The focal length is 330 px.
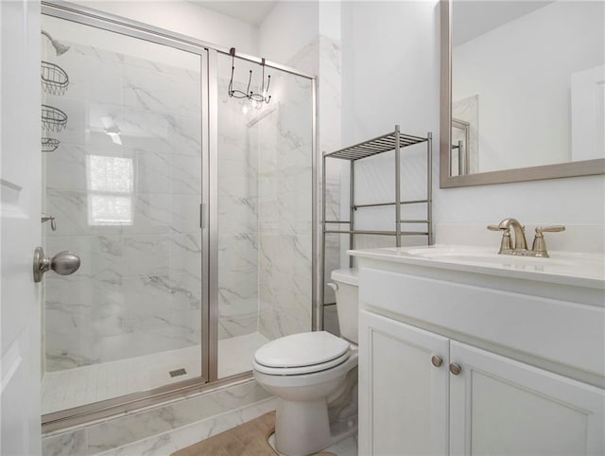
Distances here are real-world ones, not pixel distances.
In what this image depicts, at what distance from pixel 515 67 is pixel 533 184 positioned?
45 cm

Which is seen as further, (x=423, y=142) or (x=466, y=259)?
(x=423, y=142)

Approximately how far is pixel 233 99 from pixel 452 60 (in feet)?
4.92

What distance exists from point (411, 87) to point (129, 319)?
2.13 m

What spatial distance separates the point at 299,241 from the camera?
2191mm

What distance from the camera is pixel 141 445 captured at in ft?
4.87

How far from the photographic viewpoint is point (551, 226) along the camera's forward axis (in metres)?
1.12

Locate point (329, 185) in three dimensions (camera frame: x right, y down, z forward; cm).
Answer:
(17, -26, 203)

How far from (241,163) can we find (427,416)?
2041 millimetres

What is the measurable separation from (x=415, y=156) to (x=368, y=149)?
0.26 metres

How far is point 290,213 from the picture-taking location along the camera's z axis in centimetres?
228

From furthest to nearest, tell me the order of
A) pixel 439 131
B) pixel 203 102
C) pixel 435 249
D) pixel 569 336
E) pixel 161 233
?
1. pixel 161 233
2. pixel 203 102
3. pixel 439 131
4. pixel 435 249
5. pixel 569 336

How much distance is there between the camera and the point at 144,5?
7.59ft

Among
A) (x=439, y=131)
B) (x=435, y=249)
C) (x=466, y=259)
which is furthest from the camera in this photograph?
(x=439, y=131)

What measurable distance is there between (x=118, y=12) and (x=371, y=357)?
266 centimetres

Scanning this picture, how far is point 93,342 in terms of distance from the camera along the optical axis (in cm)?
197

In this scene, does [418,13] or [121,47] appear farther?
[121,47]

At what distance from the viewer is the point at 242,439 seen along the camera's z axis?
1508 millimetres

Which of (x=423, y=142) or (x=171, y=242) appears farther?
(x=171, y=242)

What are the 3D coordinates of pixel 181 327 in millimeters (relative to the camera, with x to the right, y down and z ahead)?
(-791, 650, 2127)

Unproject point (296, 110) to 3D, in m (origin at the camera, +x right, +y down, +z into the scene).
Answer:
(-0.04, -0.79, 2.20)

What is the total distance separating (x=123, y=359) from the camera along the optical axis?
6.64 feet

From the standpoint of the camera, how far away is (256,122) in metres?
2.48
